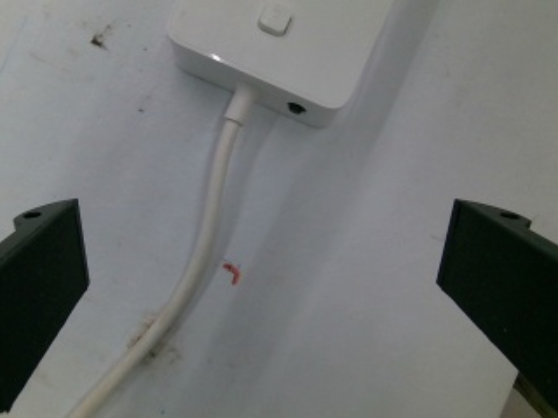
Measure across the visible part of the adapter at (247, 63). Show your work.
True size: about 8.5 cm
Edge pixels: (178, 63), (365, 63)
Apparent size = 365 - 178 = 187 px
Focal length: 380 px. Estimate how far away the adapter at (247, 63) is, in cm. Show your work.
Depth = focal length * true size / apparent size = 380 * 8.5 / 187 = 17.3 cm
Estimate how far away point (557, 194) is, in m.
0.185
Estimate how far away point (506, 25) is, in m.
0.189
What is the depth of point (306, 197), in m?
0.187
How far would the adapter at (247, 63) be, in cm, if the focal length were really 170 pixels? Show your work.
Depth = focal length * true size / apparent size = 170 * 8.5 / 187 = 7.7 cm
